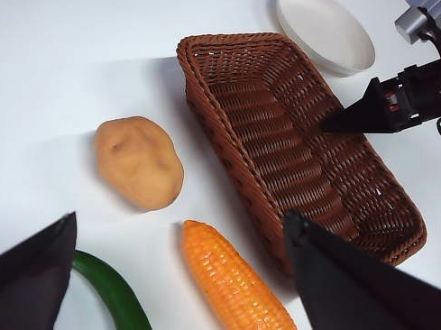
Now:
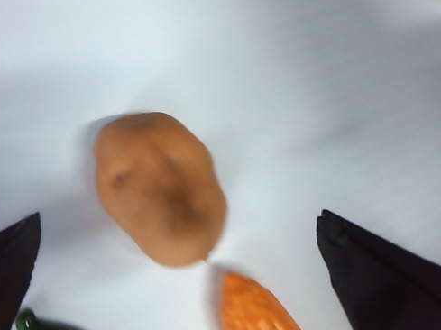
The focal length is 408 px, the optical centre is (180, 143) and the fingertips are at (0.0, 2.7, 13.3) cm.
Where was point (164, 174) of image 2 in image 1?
[144, 141]
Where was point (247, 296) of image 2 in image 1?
[201, 227]
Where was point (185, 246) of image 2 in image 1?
[159, 185]
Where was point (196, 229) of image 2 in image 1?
[166, 174]
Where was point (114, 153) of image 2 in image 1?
[112, 132]
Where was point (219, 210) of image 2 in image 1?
[179, 169]
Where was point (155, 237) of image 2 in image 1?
[140, 179]
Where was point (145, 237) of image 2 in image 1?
[134, 180]
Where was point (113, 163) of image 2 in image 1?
[111, 138]
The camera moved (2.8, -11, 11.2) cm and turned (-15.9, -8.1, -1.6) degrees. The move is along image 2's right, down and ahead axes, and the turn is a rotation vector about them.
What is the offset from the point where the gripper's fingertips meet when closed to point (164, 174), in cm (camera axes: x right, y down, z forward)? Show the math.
Match in image 1: (144, 141)
Lens distortion: small
Without the rotation = (144, 141) rotated by (15.9, 8.1, 1.6) degrees = (204, 24)
Parallax in y = 24 − 174 = -150 px
Pixels from centre = 24 − 143 = -119 px
Depth = (focal length × move down − pixels from centre × move ahead) / parallax = (408 × (-11) − (-119) × 11.2) / (-150) = (-4488 − (-1332.8)) / (-150) = -3155.2 / (-150) = 21.0 cm
Right of the camera = (x − centre x) × depth / focal length = (164 − 180) × 21.0 / 408 = -0.8 cm
Down from the camera = (y − centre y) × depth / focal length = (174 − 143) × 21.0 / 408 = 1.6 cm
Offset = (right, down, depth) − fingertips = (-0.8, 1.6, 21.0) − (0.0, 2.7, 13.3) = (-0.8, -1.1, 7.7) cm
Between the fingers? no
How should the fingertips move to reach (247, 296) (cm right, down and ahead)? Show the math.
Match in image 1: (201, 227)
Lens distortion: small
Without the rotation = (201, 227) rotated by (15.9, 8.1, 1.6) degrees = (258, 114)
Parallax in y = 114 − 296 = -182 px
Pixels from centre = 114 − 143 = -29 px
Depth = (focal length × move down − pixels from centre × move ahead) / parallax = (408 × (-11) − (-29) × 11.2) / (-182) = (-4488 − (-324.8)) / (-182) = -4163.2 / (-182) = 22.9 cm
Right of the camera = (x − centre x) × depth / focal length = (247 − 180) × 22.9 / 408 = 3.8 cm
Down from the camera = (y − centre y) × depth / focal length = (296 − 143) × 22.9 / 408 = 8.6 cm
Offset = (right, down, depth) − fingertips = (3.8, 8.6, 22.9) − (0.0, 2.7, 13.3) = (3.8, 5.9, 9.6) cm
Between the fingers? no
